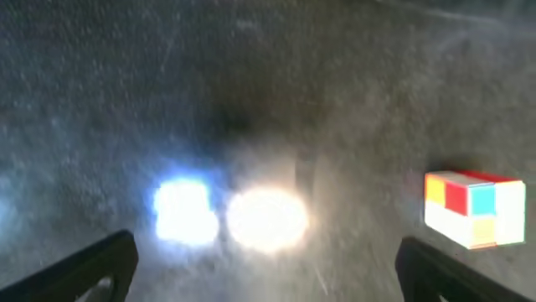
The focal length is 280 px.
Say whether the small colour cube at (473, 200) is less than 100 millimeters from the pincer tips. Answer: Nope
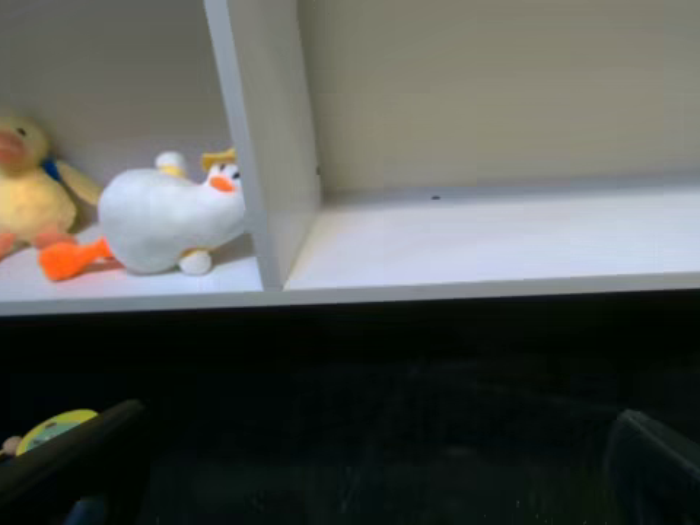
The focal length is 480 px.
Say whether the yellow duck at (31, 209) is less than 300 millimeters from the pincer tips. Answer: Nope
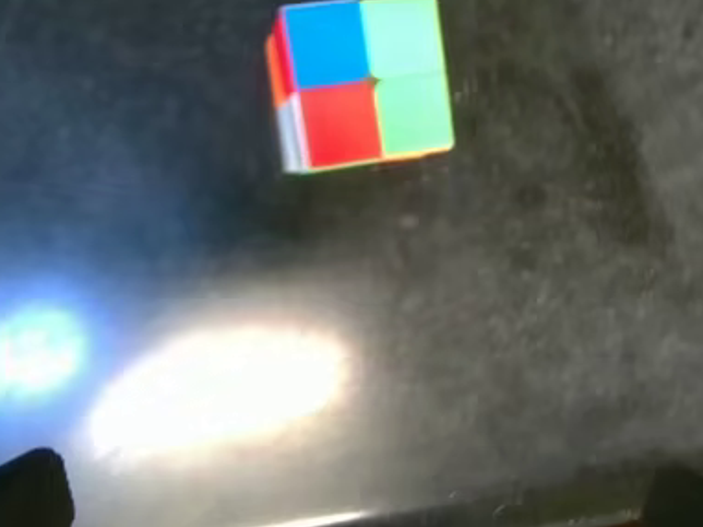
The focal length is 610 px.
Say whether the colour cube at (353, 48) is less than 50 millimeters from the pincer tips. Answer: Nope
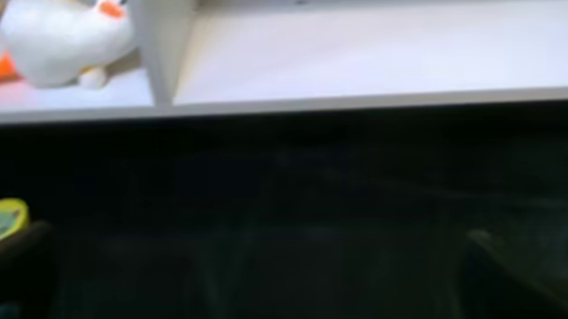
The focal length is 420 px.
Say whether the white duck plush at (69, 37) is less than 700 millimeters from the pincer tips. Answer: Yep
